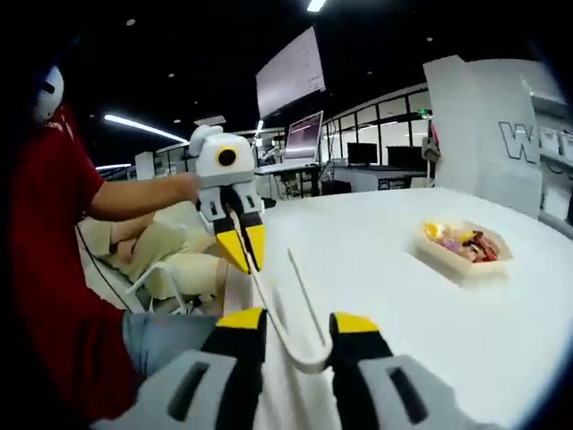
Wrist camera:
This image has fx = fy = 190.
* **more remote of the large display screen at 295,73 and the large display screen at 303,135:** The large display screen at 303,135.
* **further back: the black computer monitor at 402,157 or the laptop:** The black computer monitor.
